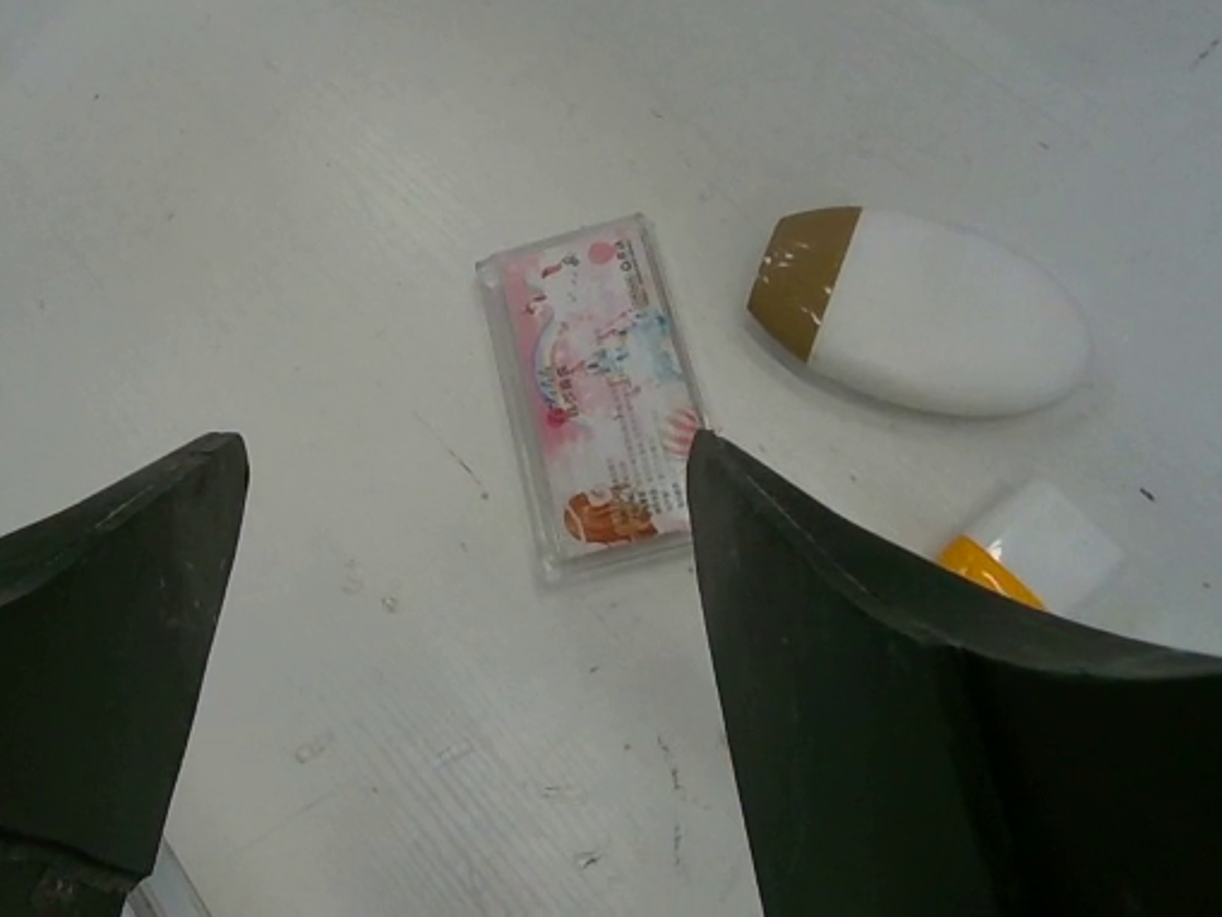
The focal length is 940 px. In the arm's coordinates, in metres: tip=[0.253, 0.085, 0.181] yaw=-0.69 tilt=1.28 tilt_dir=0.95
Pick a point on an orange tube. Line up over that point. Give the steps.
Orange tube: pixel (1019, 550)
Spot straight below the gripper: (599, 597)
Gap right in the image ≈ 0.120 m
Gap up in the image ≈ 0.007 m
Image right, in the arm's axes = (cos(yaw), sin(yaw)) = (cos(-0.69), sin(-0.69)) = (0.771, -0.637)
Image up, in the arm's axes = (-sin(yaw), cos(yaw)) = (0.637, 0.771)
Move = gap right × image right + gap up × image up = 0.120 × (0.771, -0.637) + 0.007 × (0.637, 0.771) = (0.097, -0.071) m
New position = tip + move = (0.253, 0.085) + (0.097, -0.071) = (0.350, 0.014) m
Distance to move = √(0.097² + (-0.071)²) = 0.120 m
Lined up before moving (within 0.02 m)? 0.120 ≥ 0.02, so no
